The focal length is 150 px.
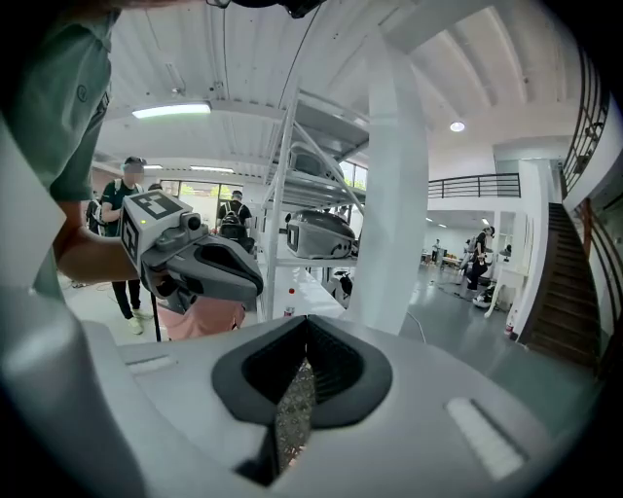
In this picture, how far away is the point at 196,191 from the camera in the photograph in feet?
14.889

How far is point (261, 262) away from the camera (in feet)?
6.501

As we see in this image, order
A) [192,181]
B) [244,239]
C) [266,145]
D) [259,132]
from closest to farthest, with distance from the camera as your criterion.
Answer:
[244,239]
[259,132]
[266,145]
[192,181]

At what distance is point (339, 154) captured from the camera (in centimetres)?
120.1

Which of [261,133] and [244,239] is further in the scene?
[261,133]

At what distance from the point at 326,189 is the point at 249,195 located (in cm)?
510.8

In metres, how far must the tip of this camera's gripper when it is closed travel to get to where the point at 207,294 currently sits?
0.103

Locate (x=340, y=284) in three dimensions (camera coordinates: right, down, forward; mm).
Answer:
(313, 431, 1516)

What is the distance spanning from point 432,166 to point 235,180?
25.297 feet

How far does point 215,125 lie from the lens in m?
1.995

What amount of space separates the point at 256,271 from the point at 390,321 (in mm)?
779

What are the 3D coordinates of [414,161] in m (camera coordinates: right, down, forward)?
(0.488, -0.388, 0.557)

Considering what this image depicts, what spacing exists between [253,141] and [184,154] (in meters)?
2.117

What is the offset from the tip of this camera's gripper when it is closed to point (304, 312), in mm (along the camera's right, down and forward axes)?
(-39, 431, 872)

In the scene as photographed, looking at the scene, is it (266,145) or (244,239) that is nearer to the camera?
(244,239)

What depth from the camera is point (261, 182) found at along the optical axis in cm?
524.6

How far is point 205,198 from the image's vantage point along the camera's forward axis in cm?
472.5

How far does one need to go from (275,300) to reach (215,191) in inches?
217.77

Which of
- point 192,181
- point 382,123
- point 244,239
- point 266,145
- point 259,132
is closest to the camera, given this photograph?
point 382,123

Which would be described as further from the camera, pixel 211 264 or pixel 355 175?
pixel 355 175

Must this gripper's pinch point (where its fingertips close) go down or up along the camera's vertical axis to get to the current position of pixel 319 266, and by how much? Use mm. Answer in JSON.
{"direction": "down", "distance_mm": 65}

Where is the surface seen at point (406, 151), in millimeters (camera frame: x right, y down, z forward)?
(433, -421, 533)

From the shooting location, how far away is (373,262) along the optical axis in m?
0.673

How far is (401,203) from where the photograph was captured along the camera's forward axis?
0.552 metres

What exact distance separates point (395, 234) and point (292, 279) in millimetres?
1216

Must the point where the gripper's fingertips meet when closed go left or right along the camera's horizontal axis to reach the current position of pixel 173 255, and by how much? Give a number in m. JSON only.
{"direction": "left", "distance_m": 0.140}

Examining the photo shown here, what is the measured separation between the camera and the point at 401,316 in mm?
687
